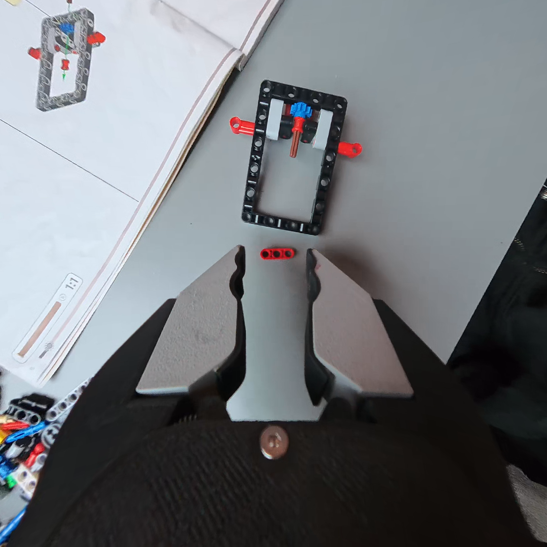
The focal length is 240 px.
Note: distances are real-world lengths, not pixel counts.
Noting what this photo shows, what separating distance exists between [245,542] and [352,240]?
0.17 meters

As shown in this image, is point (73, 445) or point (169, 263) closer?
point (73, 445)

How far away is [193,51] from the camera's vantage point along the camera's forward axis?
164 millimetres

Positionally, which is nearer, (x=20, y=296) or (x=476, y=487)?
(x=476, y=487)

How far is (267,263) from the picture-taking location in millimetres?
175

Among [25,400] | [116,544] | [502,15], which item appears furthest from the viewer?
[502,15]

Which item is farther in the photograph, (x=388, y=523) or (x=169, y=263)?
(x=169, y=263)

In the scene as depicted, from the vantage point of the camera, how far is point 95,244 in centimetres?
16.7

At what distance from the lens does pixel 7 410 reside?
16.2 cm

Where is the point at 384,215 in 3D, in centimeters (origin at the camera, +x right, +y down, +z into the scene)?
(8.4, -4.4, 18.1)

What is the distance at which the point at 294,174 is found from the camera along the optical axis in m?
0.18

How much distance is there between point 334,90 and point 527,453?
389 mm

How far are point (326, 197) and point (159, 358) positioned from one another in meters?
0.14

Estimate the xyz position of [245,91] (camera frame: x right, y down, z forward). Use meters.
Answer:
(-0.020, -0.134, 0.177)

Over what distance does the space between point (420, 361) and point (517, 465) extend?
0.37 m

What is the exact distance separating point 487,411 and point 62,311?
0.31 m

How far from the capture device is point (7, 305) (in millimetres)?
163

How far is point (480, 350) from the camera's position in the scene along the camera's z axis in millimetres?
201

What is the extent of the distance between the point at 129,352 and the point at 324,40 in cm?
24.0

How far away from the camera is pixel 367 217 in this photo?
18.0 centimetres

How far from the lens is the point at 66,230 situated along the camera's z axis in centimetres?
16.6

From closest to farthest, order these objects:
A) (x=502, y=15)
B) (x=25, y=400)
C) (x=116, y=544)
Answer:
(x=116, y=544) → (x=25, y=400) → (x=502, y=15)

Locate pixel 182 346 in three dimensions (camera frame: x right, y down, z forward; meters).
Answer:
(-0.028, 0.022, 0.075)
